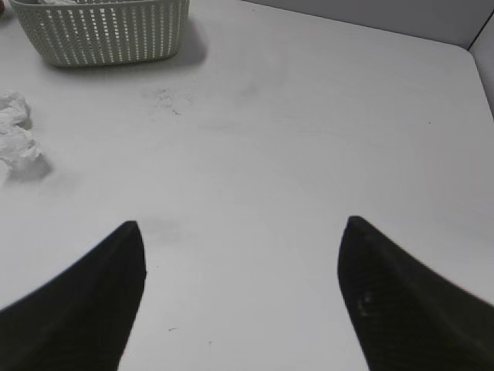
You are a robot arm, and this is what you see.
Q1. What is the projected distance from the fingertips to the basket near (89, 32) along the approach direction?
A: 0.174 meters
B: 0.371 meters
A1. B

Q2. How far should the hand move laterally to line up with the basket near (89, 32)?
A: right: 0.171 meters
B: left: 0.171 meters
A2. B

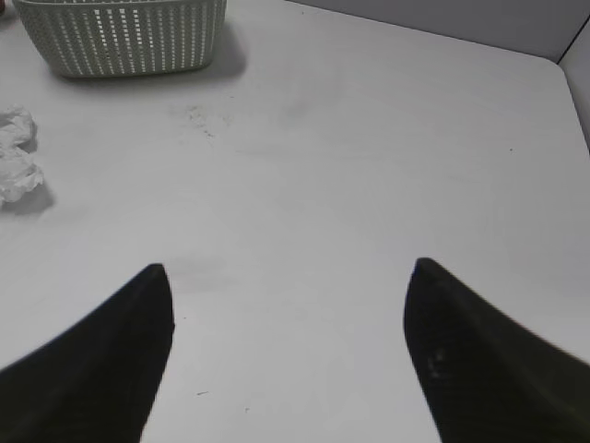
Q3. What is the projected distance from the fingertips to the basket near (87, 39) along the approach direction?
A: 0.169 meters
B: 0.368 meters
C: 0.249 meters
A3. B

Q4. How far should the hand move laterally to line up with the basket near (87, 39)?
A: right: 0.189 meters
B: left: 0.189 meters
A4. B

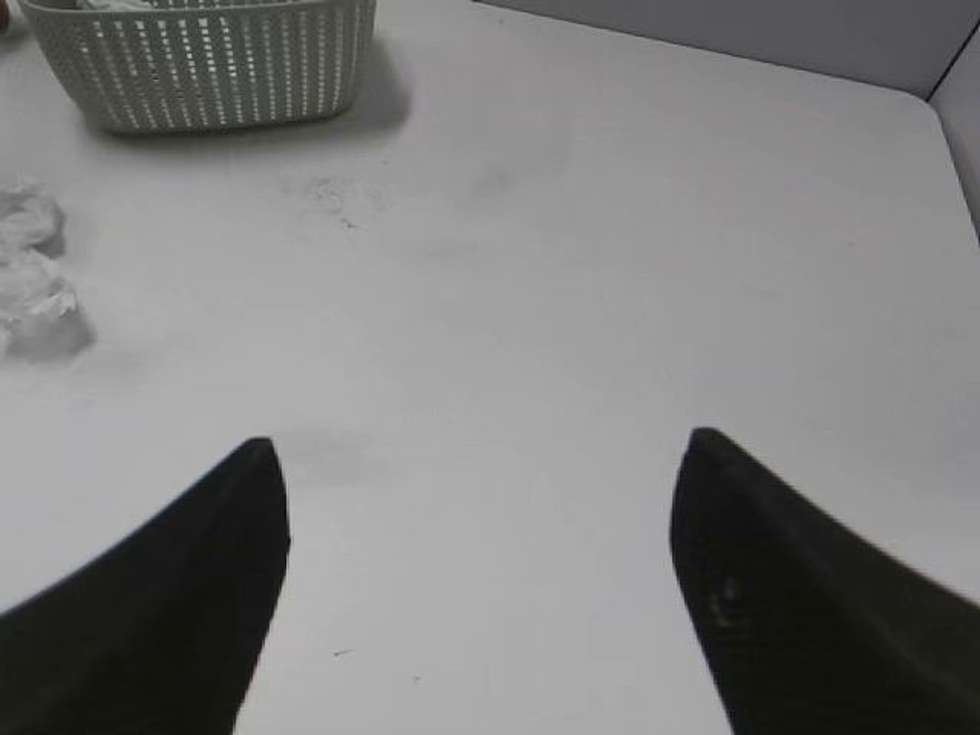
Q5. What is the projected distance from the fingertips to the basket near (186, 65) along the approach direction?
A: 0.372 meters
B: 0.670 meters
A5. A

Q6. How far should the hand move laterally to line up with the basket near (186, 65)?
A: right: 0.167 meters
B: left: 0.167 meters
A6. B

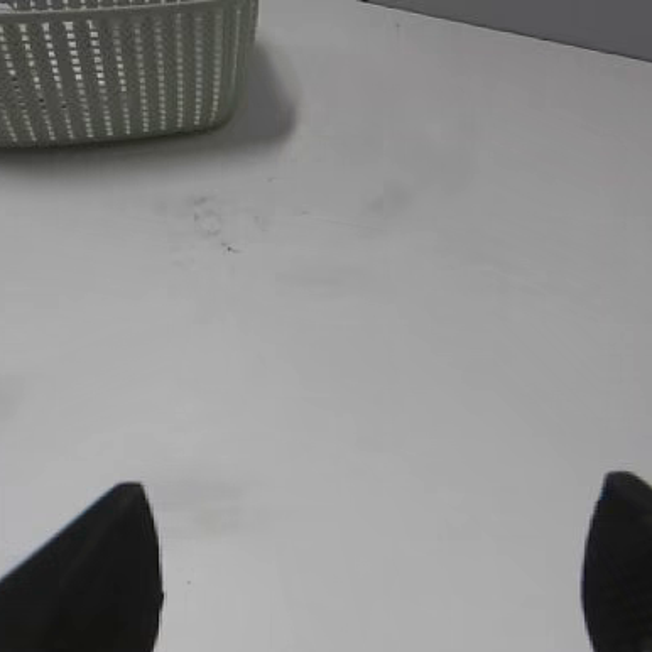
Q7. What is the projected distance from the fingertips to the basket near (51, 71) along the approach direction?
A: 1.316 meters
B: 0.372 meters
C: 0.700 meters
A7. B

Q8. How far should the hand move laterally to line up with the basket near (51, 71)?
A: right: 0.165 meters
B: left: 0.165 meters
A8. B

